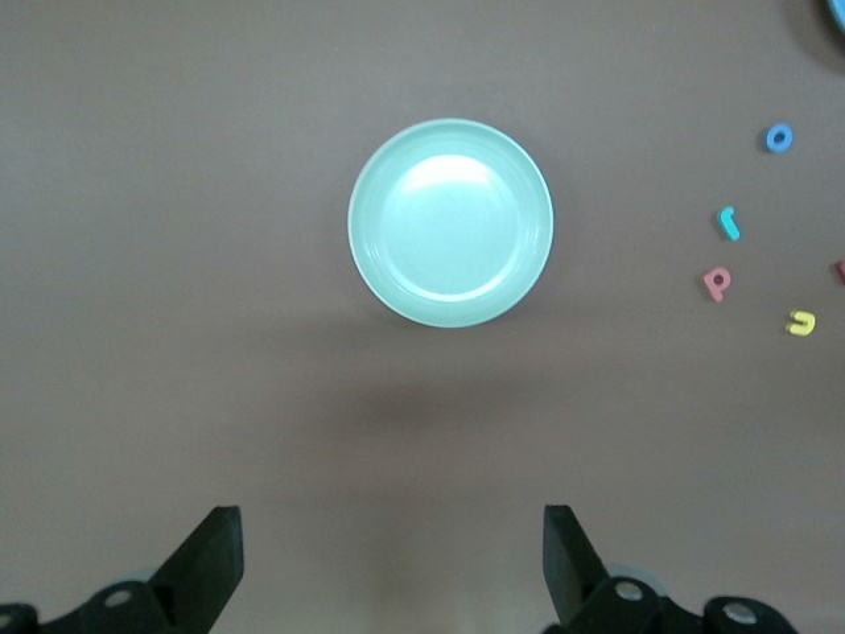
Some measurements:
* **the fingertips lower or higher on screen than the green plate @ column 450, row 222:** lower
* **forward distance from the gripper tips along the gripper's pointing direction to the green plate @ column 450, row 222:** 362 millimetres
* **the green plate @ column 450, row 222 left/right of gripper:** right
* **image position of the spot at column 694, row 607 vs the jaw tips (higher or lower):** lower
